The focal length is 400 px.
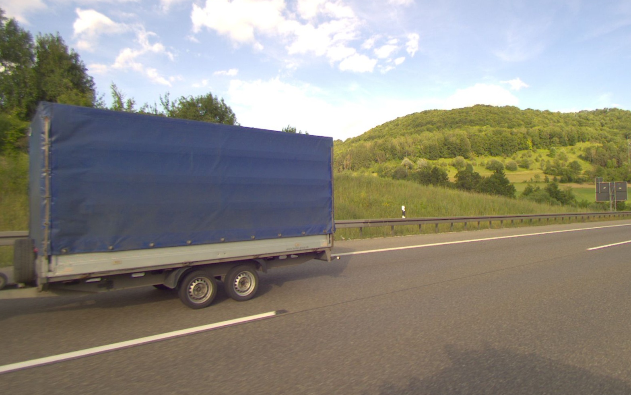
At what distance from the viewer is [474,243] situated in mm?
13531

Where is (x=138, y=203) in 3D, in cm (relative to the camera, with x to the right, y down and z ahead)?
(-219, 8, 505)

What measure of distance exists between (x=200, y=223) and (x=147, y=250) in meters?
0.74

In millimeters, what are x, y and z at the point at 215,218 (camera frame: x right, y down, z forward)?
(-1388, 278, 5661)

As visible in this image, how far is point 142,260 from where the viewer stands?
510 centimetres

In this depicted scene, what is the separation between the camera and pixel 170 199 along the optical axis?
5290 mm

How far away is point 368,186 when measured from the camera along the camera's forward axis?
26.7 metres

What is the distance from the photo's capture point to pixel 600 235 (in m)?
16.4

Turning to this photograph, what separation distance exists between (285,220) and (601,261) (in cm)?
822

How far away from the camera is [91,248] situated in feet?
17.0

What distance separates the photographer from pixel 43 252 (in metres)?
5.22

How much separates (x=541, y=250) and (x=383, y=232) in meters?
6.92

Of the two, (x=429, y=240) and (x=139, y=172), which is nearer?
(x=139, y=172)

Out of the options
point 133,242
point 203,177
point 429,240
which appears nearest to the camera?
point 133,242

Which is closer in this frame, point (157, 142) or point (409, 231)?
point (157, 142)

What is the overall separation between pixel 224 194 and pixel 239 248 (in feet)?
2.62

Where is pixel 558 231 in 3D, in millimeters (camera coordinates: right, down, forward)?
(11905, 1585, 19031)

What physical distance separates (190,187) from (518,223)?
24.2 meters

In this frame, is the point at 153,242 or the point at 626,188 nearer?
the point at 153,242

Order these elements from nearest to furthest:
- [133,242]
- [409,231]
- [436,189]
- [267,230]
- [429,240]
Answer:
[133,242], [267,230], [429,240], [409,231], [436,189]

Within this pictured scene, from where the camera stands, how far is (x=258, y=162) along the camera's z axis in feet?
20.0

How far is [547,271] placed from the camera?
822cm

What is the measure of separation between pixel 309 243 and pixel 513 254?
23.1ft
